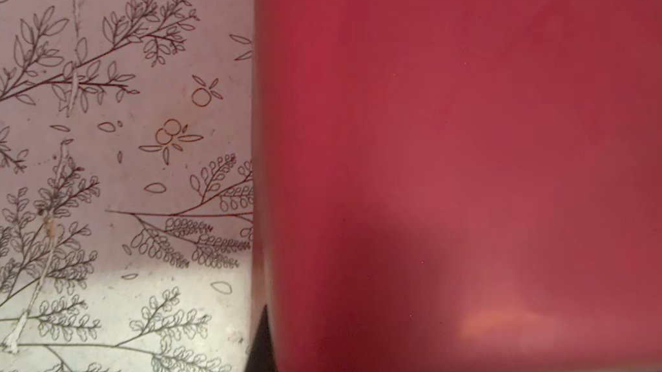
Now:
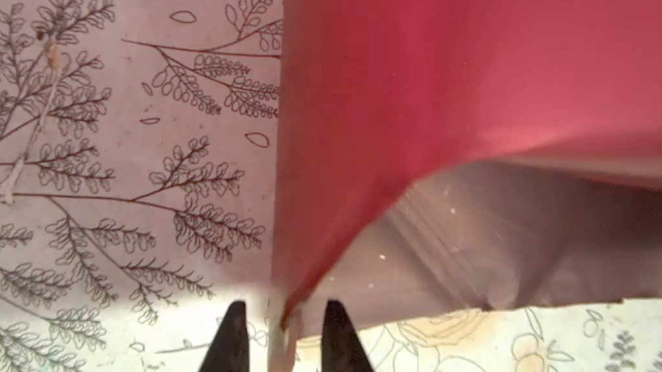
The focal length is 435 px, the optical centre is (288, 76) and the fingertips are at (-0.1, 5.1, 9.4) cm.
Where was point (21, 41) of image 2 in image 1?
[26, 217]
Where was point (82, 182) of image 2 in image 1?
[74, 332]
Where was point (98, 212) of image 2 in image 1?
[87, 357]
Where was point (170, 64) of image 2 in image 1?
[146, 227]
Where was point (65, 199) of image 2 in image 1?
[60, 347]
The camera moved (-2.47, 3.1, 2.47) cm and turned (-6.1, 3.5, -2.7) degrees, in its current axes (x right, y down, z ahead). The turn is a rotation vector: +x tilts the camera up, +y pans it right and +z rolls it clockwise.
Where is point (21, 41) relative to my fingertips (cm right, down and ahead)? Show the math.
Same point in image 1: (26, 217)
Lens distortion: small, but non-square pixels can throw off triangulation
Depth ≈ 11.0 cm
Right of the camera = (x - centre x) * depth / focal length = (21 - 288) * 11.0 / 435 = -6.8 cm
Down from the camera = (y - centre y) * depth / focal length = (41 - 76) * 11.0 / 435 = -0.9 cm
From the fingertips = (right, down, depth) - fingertips = (-6.8, -0.9, 11.0) - (-0.1, 5.1, 9.4) = (-6.7, -6.0, 1.6) cm
Between the fingers? no
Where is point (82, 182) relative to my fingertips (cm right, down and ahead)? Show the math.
Same point in image 1: (74, 332)
Lens distortion: small, but non-square pixels can throw off triangulation
Depth ≈ 11.5 cm
Right of the camera ≈ -5.4 cm
Down from the camera ≈ 2.6 cm
From the fingertips = (right, down, depth) - fingertips = (-5.4, 2.6, 11.5) - (-0.1, 5.1, 9.4) = (-5.3, -2.5, 2.1) cm
Between the fingers? no
